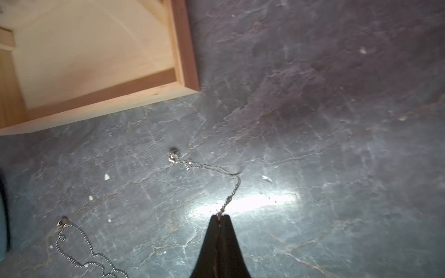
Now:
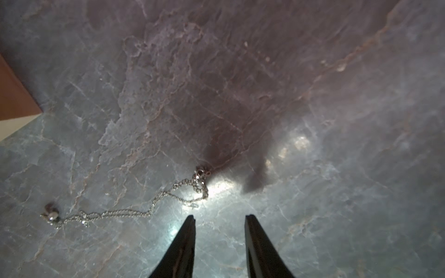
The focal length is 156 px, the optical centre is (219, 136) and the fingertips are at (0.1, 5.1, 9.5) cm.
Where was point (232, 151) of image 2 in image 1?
[310, 150]
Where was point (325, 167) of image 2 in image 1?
[375, 182]
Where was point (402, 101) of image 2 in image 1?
[444, 153]
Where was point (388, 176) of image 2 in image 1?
[425, 206]
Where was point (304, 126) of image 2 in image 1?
[366, 149]
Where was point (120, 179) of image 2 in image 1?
[226, 145]
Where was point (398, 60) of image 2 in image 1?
[443, 124]
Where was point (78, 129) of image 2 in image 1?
[215, 107]
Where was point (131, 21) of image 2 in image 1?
[276, 58]
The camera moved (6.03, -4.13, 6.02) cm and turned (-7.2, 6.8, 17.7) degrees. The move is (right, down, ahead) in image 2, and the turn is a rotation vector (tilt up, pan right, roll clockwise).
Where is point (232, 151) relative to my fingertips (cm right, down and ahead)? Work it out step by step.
Match in image 1: (310, 150)
Lens distortion: small
Without the rotation = (310, 150) rotated by (7.2, -6.8, -17.7) degrees = (285, 106)
Disparity in x = 285 − 232 = 53 px
Pixels from centre = 285 − 219 = 66 px
Depth = (focal length × move right − pixels from centre × move ahead) ÷ disparity = (156 × 6.03 − 66 × 6.02) ÷ 53 = (940.68 − 397.32) ÷ 53 = 543.36 ÷ 53 = 10.3 cm
Right of the camera = (x − centre x) × depth ÷ focal length = (232 − 219) × 10.3 ÷ 156 = 0.9 cm
Down from the camera = (y − centre y) × depth ÷ focal length = (151 − 136) × 10.3 ÷ 156 = 1.0 cm
From the fingertips = (right, down, depth) − fingertips = (0.9, 1.0, 10.3) − (0.1, 5.1, 9.5) = (0.8, -4.1, 0.8) cm
If I closed now, would that point be between the fingertips? no
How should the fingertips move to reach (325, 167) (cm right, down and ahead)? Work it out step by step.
Match in image 1: (375, 182)
Lens distortion: small
Without the rotation = (375, 182) rotated by (7.2, -6.8, -17.7) degrees = (344, 117)
Disparity in y = 117 − 167 = -50 px
Pixels from centre = 117 − 136 = -19 px
Depth = (focal length × move down − pixels from centre × move ahead) ÷ disparity = (156 × (-4.13) − (-19) × 6.02) ÷ (-50) = (-644.28 − (-114.38)) ÷ (-50) = -529.9 ÷ (-50) = 10.6 cm
Right of the camera = (x − centre x) × depth ÷ focal length = (325 − 219) × 10.6 ÷ 156 = 7.2 cm
Down from the camera = (y − centre y) × depth ÷ focal length = (167 − 136) × 10.6 ÷ 156 = 2.1 cm
From the fingertips = (right, down, depth) − fingertips = (7.2, 2.1, 10.6) − (0.1, 5.1, 9.5) = (7.1, -3.0, 1.1) cm
If I closed now, would that point be between the fingertips? no
